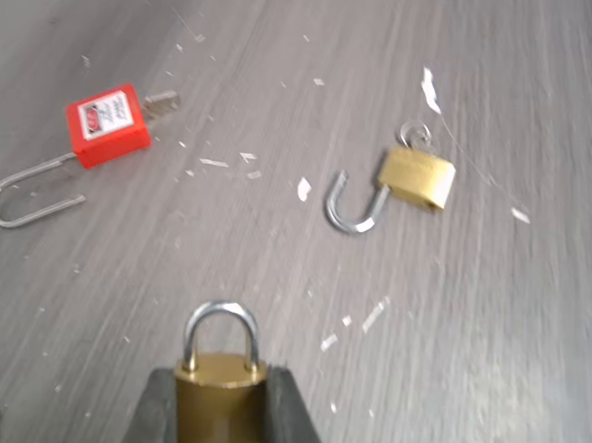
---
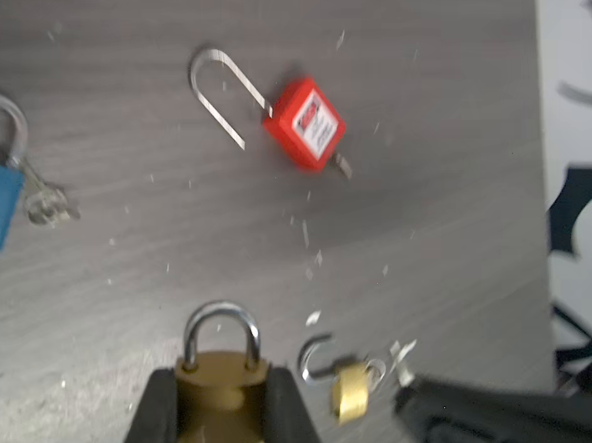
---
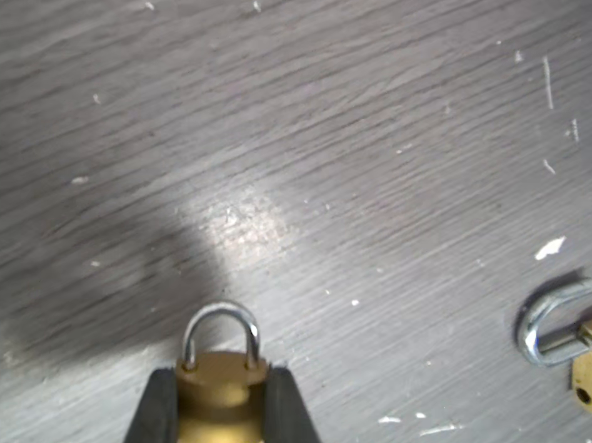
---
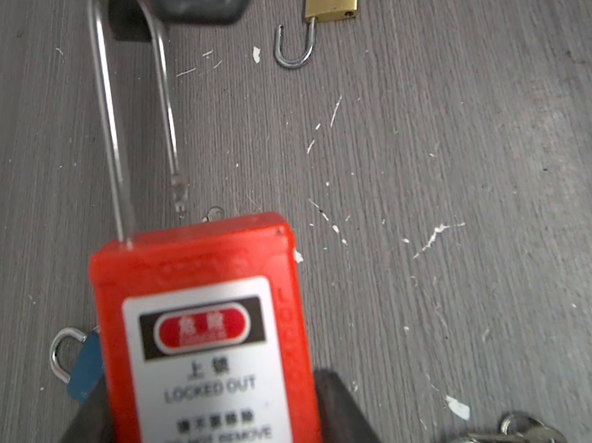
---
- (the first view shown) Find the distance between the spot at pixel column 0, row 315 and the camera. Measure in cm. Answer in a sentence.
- From the lens, the spot at pixel column 0, row 315 is about 20.5 cm away.
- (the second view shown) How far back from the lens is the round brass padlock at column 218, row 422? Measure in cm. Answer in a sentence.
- The z-distance from the camera to the round brass padlock at column 218, row 422 is 9.0 cm.
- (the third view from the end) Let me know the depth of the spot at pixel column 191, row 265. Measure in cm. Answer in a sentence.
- The picture puts the spot at pixel column 191, row 265 at a depth of 24.8 cm.
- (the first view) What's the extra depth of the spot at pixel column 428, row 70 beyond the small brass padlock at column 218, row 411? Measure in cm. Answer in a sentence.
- The difference in camera distance, the spot at pixel column 428, row 70 minus the small brass padlock at column 218, row 411, is 21.0 cm.
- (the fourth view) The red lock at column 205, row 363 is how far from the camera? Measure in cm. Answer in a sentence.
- In camera coordinates, the red lock at column 205, row 363 has a depth of 7.9 cm.
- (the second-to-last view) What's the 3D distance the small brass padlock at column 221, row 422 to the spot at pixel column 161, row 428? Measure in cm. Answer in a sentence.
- The 3D distance between the small brass padlock at column 221, row 422 and the spot at pixel column 161, row 428 comes to 1.7 cm.
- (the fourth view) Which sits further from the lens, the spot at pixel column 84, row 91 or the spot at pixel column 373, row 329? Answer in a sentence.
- Of the two, the spot at pixel column 373, row 329 and the spot at pixel column 84, row 91, the farther is the spot at pixel column 84, row 91.
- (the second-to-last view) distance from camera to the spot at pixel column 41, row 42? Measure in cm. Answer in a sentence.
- Measured from the camera, the spot at pixel column 41, row 42 is 7.1 cm away.
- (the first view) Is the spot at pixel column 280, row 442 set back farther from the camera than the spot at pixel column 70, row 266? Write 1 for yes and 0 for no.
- 0
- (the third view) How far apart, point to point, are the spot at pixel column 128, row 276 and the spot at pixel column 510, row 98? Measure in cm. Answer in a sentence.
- The 3D distance between the spot at pixel column 128, row 276 and the spot at pixel column 510, row 98 comes to 11.9 cm.
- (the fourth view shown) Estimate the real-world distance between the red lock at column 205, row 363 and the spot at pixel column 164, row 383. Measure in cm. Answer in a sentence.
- The estimated distance from the spot at pixel column 164, row 383 to the red lock at column 205, row 363 is 0.8 cm.
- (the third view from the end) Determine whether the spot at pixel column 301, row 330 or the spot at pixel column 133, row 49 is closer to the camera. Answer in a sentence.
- From the camera's viewpoint, the closer of the spot at pixel column 301, row 330 and the spot at pixel column 133, row 49 is the spot at pixel column 133, row 49.
